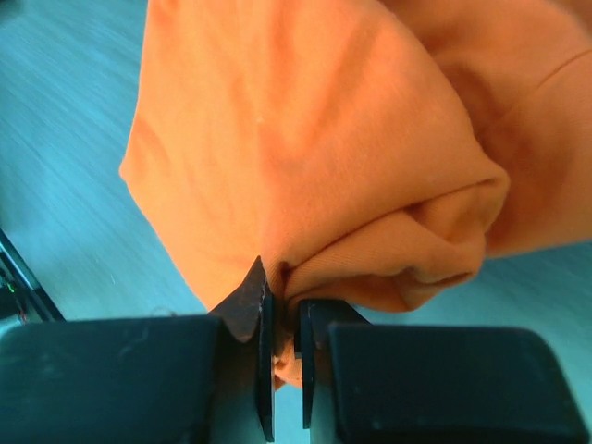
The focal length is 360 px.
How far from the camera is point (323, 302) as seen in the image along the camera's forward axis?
94 mm

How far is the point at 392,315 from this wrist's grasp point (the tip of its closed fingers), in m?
0.06

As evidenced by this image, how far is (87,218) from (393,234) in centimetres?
36.5

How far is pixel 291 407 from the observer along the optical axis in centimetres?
23.7

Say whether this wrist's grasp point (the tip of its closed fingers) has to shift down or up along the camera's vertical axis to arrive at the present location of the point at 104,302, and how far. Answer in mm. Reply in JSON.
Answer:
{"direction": "down", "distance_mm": 70}

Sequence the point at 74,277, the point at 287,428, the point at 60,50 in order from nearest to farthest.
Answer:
the point at 287,428 < the point at 60,50 < the point at 74,277

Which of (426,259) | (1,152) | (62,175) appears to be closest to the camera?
(426,259)

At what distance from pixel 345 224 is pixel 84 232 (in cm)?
37.5

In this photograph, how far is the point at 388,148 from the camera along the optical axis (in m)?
0.09

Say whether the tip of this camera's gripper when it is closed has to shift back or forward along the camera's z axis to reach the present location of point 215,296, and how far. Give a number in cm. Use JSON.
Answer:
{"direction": "forward", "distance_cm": 4.6}

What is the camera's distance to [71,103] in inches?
12.57

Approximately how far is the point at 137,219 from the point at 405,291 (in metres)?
0.25

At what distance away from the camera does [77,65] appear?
295 mm

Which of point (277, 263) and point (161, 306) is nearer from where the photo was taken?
point (277, 263)

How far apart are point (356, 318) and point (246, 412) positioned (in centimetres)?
3.1

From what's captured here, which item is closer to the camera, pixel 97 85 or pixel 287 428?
pixel 287 428

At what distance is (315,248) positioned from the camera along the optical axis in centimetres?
9.0

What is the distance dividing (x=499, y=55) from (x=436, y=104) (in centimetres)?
4.4

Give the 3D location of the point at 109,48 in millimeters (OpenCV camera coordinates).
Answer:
(-136, -126, 260)

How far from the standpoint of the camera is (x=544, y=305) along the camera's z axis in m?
0.13

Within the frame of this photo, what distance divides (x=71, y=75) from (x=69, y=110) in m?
0.03

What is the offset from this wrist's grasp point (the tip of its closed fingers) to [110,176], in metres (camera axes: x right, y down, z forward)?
(-0.158, -0.057, 0.160)

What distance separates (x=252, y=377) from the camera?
66 millimetres

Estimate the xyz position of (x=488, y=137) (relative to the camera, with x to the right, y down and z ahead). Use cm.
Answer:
(6.4, -2.8, 12.1)

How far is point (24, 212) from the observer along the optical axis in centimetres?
49.0

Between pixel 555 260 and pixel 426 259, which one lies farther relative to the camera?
pixel 555 260

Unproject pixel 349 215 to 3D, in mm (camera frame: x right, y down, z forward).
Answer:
(12, -2, 86)
